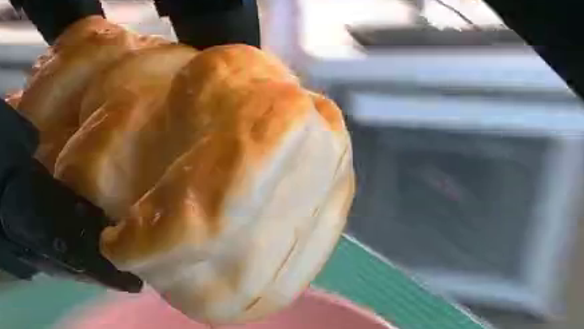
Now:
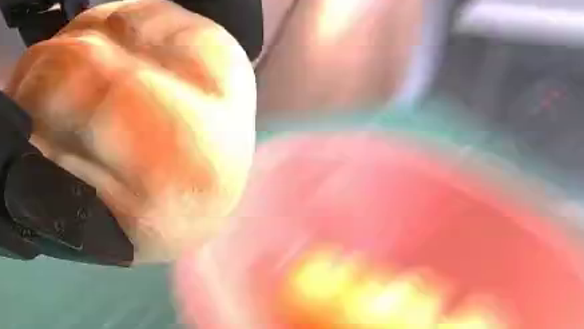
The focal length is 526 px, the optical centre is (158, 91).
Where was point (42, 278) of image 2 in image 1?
out of view
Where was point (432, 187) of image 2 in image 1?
[317, 313]
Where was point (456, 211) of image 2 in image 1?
out of view
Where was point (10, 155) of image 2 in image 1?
on the gripper
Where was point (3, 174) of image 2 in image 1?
on the gripper
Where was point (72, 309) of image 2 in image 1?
out of view
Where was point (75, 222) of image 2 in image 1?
on the gripper
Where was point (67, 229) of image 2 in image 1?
on the gripper
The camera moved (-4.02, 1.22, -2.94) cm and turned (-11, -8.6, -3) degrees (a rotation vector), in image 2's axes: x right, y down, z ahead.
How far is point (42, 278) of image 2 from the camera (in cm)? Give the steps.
Match in image 1: out of view, so can't triangulate
Depth by eye ≈ 36.5 cm
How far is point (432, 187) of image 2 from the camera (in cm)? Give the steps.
Match in image 1: (317, 313)
Lens distortion: small
With the camera's turn undone = (317, 313) rotated by (11, 8.6, 3) degrees = (385, 220)
Parallax in x = 385 − 432 = -47 px
Pixels from centre = 385 − 158 = 227 px
Depth = (focal length × move right − pixels from centre × move ahead) ÷ parallax = (526 × (-4.02) − 227 × (-2.94)) ÷ (-47) = (-2114.52 − (-667.38)) ÷ (-47) = -1447.14 ÷ (-47) = 30.8 cm
